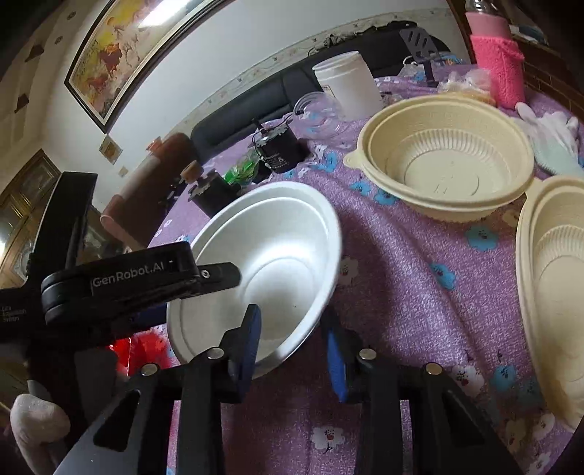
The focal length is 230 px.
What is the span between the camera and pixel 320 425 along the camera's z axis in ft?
0.339

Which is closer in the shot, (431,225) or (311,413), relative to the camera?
(311,413)

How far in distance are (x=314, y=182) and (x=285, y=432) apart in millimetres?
226

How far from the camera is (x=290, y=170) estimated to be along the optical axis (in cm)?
30.0

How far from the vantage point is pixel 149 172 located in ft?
4.043

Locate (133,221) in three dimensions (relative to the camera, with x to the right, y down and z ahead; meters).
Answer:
(-0.939, -0.189, 1.117)

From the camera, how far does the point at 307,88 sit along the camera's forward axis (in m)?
1.014

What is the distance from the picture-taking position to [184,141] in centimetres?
153.2

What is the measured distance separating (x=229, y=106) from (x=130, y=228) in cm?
100.5

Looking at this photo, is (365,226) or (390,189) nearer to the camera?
(390,189)

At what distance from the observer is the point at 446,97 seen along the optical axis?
13.2 cm

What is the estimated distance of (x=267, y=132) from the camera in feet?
0.974

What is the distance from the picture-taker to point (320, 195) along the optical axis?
0.138 m

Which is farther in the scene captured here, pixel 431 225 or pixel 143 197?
pixel 143 197

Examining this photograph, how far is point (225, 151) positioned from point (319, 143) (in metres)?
0.409

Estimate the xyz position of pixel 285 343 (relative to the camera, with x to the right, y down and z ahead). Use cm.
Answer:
(-0.1, 4.1, 9.6)

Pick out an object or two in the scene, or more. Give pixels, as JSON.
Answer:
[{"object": "white glove", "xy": [554, 142]}, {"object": "pink-sleeved bottle", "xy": [496, 65]}]

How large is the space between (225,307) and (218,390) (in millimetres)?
120
